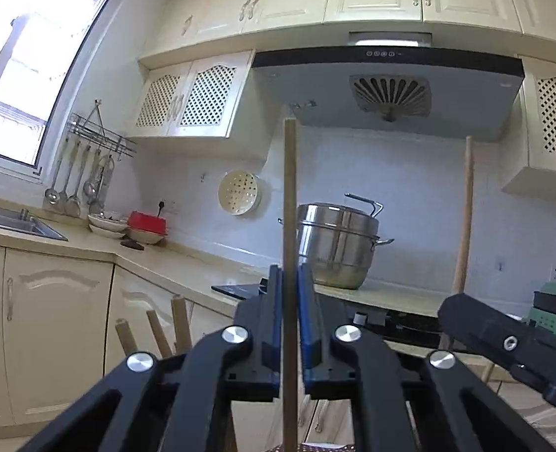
> Is the surface at (324, 394) nearer to the camera than the surface at (269, 53), or the other way round?
the surface at (324, 394)
> Which of the two, the surface at (165, 199) or the surface at (224, 43), is further from the camera?
the surface at (165, 199)
> Estimate depth: the surface at (241, 77). Roughly is fine.
approx. 1191 millimeters
> What distance separates the surface at (211, 208) from the camera? Roughly is fine.
approx. 1553 millimeters
> Estimate the real-world distance between the surface at (211, 208) and the surface at (50, 39). Roughly is fine.
approx. 1291 millimeters
